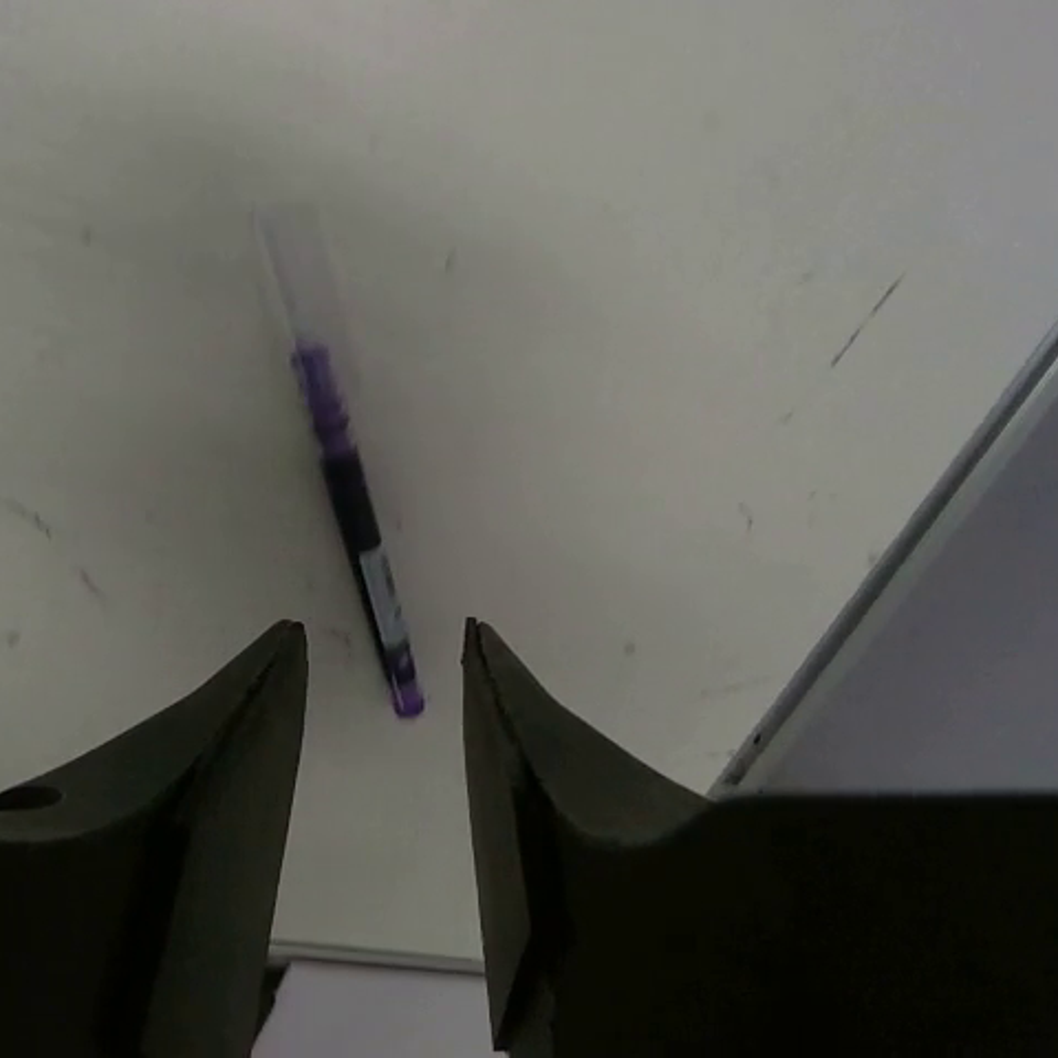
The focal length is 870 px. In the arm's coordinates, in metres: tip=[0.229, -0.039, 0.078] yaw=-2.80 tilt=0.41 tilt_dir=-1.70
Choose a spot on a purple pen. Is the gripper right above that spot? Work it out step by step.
Purple pen: at (344, 490)
Where the gripper would land: (341, 477)
Offset right in the picture ≈ 0.001 m
Offset up in the picture ≈ -0.003 m
Picture right, in the arm's axes = (cos(yaw), sin(yaw)) = (cos(-2.80), sin(-2.80)) = (-0.942, -0.335)
Picture up, in the arm's axes = (-sin(yaw), cos(yaw)) = (0.335, -0.942)
Move = offset right * picture right + offset up * picture up = 0.001 * (-0.942, -0.335) + (-0.003) * (0.335, -0.942) = (-0.002, 0.002) m
Target = tip + move = (0.229, -0.039) + (-0.002, 0.002) = (0.227, -0.037) m
Length of the move = sqrt((-0.002)^2 + 0.002^2) = 0.003 m
Lined up (within 0.02 m)? 0.003 < 0.02, so yes
